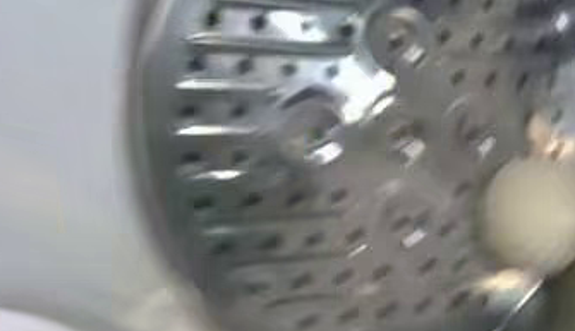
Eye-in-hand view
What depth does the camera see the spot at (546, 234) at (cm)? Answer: ~31.4 cm.
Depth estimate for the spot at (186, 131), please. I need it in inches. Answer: ~12.2 in.
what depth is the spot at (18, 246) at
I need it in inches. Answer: ~16.3 in.
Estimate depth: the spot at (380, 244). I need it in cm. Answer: ~33.3 cm.
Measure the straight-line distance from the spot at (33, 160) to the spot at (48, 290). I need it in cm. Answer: ~8.9 cm.
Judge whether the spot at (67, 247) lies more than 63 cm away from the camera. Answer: No.
